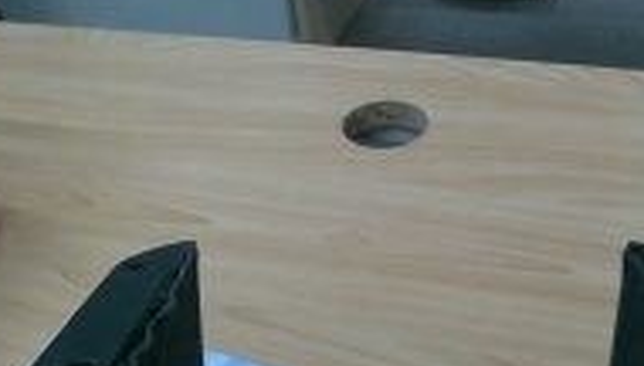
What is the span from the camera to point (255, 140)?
424 mm

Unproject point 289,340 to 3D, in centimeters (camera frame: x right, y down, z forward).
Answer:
(-1.3, 6.6, 30.2)

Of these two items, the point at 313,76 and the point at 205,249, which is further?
the point at 313,76

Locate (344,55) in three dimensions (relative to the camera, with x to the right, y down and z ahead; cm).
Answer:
(1.5, -8.2, 49.3)

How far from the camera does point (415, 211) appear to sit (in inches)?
14.15

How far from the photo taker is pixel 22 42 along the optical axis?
1.857ft

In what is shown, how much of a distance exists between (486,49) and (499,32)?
0.086 m

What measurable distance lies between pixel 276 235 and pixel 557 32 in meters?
1.485

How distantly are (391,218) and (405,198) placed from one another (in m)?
0.017

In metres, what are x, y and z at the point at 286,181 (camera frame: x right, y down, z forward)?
(-0.018, 0.000, 0.391)

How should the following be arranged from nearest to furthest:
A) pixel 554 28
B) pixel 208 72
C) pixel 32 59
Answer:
pixel 208 72 < pixel 32 59 < pixel 554 28

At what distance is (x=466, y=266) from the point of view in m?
0.325

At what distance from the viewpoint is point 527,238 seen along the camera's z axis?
33.4cm

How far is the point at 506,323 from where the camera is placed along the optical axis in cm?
29.7

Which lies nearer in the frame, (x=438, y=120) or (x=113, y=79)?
(x=438, y=120)

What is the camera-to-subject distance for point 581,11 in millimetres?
1748

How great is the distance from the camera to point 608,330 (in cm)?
28.7

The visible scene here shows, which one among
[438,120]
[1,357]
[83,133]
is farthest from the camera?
[83,133]

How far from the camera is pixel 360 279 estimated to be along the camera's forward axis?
0.327 m

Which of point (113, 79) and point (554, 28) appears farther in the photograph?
point (554, 28)

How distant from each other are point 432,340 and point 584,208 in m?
0.109

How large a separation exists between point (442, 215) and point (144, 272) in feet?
0.910

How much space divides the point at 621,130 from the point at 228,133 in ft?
0.717
